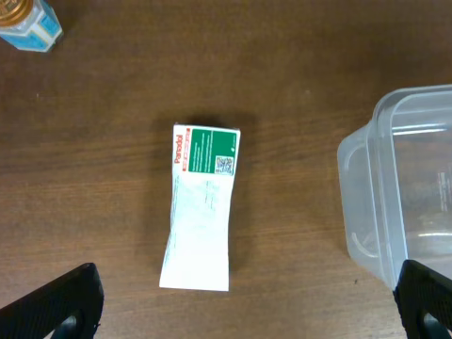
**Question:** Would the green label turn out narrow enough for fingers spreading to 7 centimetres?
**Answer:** Yes.

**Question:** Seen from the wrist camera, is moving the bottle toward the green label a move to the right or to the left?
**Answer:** right

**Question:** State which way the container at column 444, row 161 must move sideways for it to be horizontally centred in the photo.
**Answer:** left

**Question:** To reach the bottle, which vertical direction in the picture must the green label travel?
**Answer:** up

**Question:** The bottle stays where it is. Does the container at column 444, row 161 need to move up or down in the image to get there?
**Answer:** up

